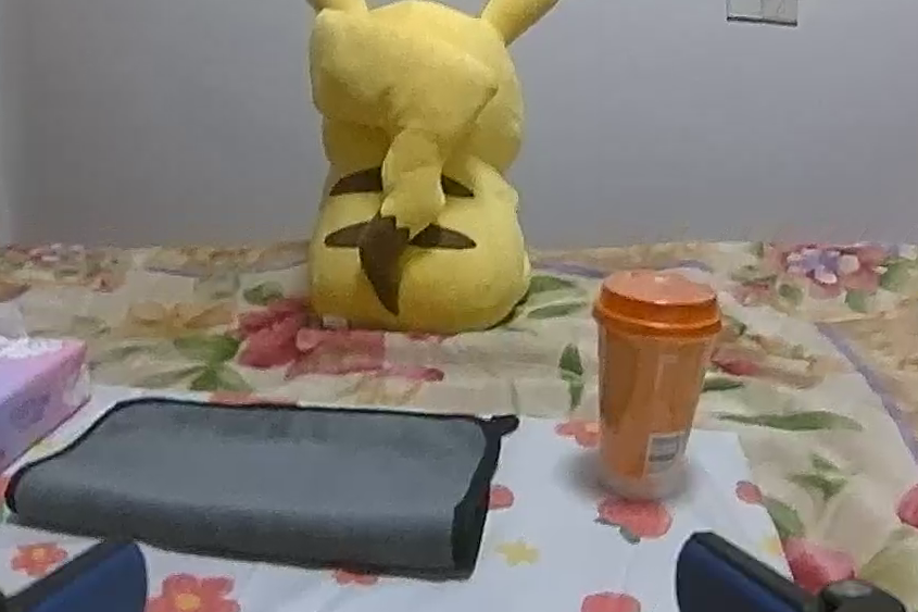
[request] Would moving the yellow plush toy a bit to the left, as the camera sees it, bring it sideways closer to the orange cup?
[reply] no
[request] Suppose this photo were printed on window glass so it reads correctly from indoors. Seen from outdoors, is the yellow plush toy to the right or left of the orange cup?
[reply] right
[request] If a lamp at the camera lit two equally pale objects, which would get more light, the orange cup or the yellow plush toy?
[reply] the orange cup
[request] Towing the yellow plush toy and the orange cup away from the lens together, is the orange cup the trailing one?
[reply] yes
